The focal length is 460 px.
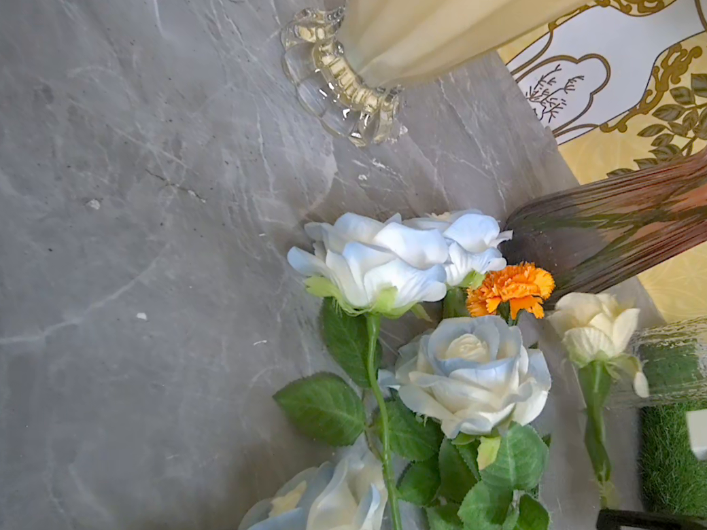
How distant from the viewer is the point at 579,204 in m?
0.364

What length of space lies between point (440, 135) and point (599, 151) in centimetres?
29.9

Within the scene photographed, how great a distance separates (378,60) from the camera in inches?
11.57

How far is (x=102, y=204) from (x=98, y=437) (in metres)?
0.096

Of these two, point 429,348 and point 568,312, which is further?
point 568,312

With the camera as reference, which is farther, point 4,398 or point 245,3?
point 245,3

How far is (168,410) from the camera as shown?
0.743 ft

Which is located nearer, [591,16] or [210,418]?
[210,418]

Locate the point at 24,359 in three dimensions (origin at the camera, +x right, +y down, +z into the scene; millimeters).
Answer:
(-121, 35, 207)

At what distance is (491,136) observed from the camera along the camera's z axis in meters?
0.462

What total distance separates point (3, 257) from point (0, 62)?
80 mm

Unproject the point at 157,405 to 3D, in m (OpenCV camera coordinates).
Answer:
(-0.083, 0.060, 0.225)

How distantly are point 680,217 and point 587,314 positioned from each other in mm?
98

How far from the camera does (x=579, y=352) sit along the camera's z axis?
0.331 metres

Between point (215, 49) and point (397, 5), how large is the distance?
11.0 centimetres

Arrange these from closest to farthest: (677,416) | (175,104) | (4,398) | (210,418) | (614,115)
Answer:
(4,398)
(210,418)
(175,104)
(677,416)
(614,115)

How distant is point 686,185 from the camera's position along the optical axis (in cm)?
29.5

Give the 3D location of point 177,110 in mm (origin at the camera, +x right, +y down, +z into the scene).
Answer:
(-87, -75, 274)

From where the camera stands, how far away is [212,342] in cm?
24.6

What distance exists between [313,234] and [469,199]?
7.14 inches

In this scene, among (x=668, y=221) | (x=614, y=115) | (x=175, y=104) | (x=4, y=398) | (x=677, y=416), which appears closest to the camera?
(x=4, y=398)

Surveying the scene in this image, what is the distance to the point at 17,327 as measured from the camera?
0.687ft

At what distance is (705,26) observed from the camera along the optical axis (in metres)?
0.428
